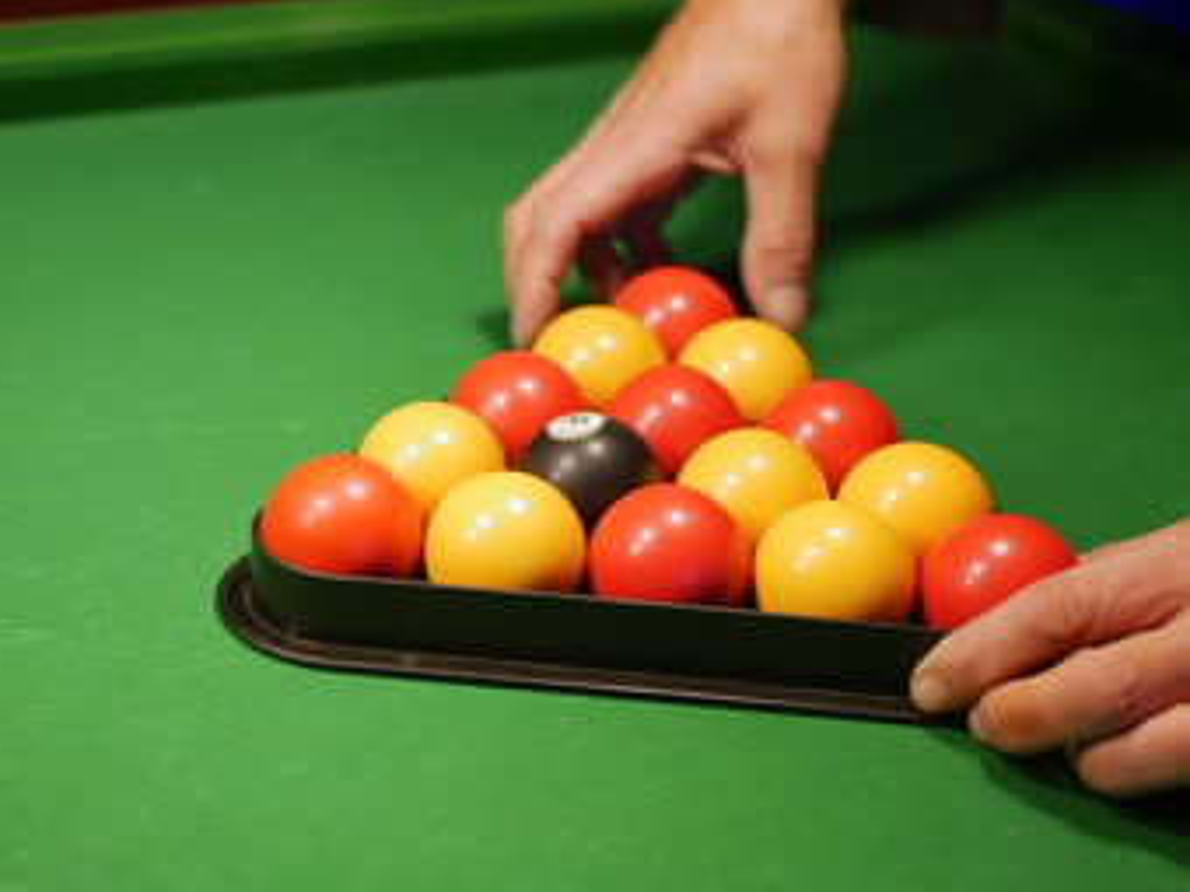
1. the red pool ball located at 344,519, width
Use mm. Answer in JSON.
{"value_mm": 51}
2. Quick question, how long is the rack of pool balls? Use mm. Answer in JSON.
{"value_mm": 258}
